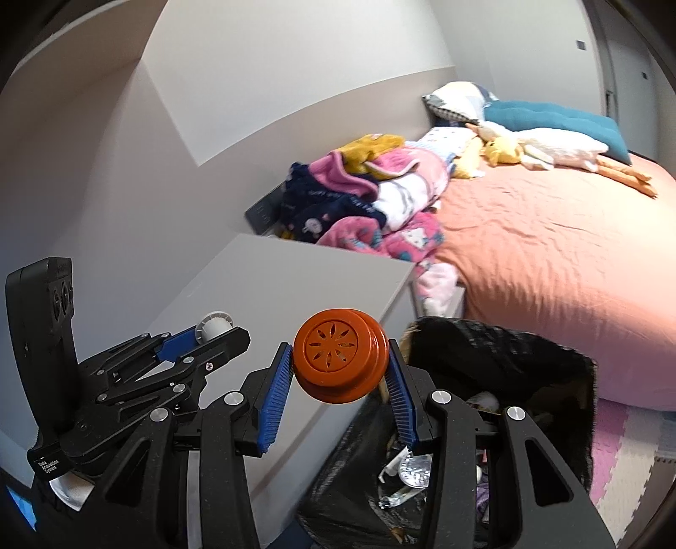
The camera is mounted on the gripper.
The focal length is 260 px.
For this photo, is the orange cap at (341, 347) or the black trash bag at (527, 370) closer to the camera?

the orange cap

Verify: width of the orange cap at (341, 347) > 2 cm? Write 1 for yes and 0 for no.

1

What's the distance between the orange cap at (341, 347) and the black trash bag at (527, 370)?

36.0 cm

